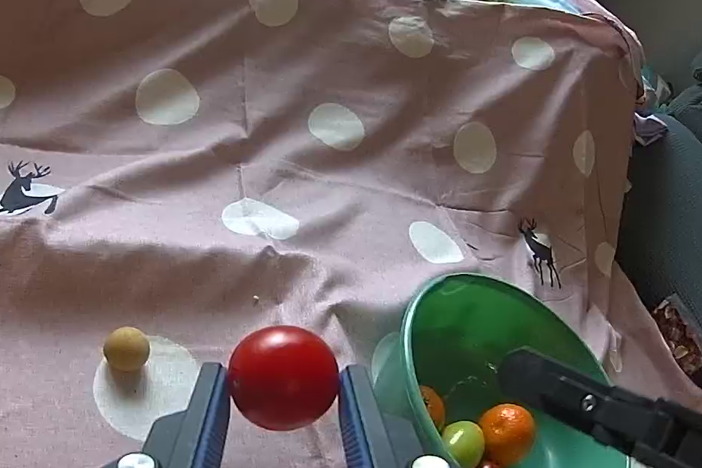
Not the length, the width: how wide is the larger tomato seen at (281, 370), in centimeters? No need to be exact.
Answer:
3
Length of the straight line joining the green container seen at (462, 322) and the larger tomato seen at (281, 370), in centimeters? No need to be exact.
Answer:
28
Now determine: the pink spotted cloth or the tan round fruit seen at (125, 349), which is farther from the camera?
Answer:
pink spotted cloth
